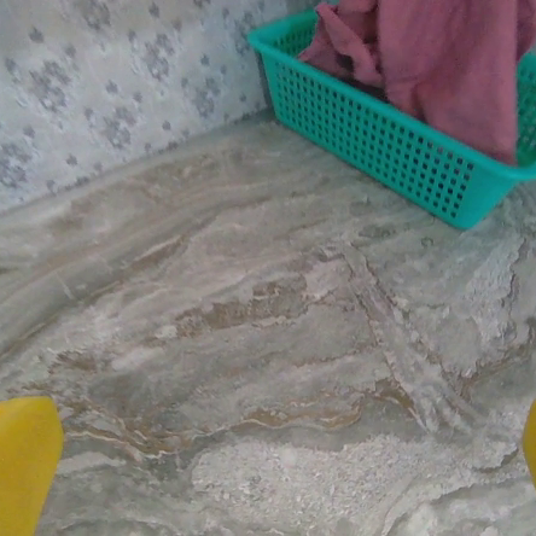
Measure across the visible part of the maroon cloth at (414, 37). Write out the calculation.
Actual size ≈ 18.1 cm
Edges: (319, 17), (518, 59)
Apparent size = √((518 - 319)² + (59 - 17)²) = 203 px
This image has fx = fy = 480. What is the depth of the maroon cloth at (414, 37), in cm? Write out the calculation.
Depth = focal length × actual size / apparent size = 480 × 18.1 / 203 = 42.8 cm
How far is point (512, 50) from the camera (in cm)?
38.3
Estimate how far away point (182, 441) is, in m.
0.317
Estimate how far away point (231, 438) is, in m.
0.321
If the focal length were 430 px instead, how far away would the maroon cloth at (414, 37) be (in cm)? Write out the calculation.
Depth = focal length × actual size / apparent size = 430 × 18.1 / 203 = 38.3 cm
